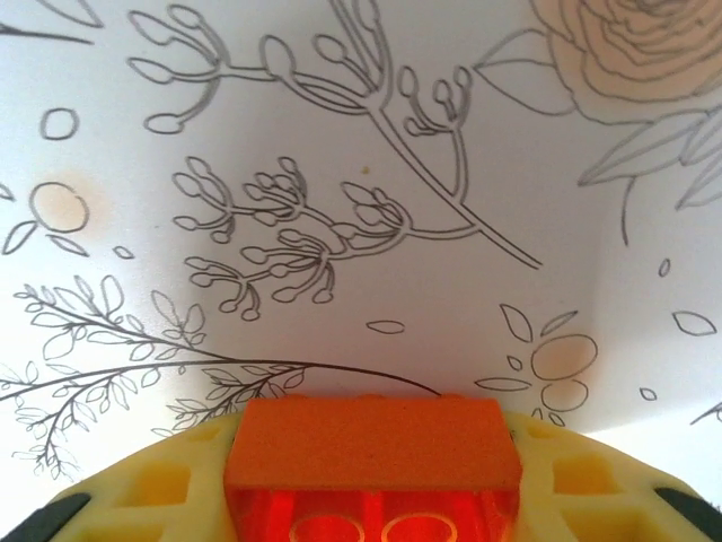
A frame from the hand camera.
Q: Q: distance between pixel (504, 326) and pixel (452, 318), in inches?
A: 0.4
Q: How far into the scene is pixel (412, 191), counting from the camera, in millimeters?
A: 70
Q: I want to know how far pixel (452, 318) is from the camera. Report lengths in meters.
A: 0.081
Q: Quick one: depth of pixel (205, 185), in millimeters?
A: 70
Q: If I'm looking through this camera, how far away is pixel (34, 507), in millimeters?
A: 106
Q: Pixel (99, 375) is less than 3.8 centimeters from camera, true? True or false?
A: false
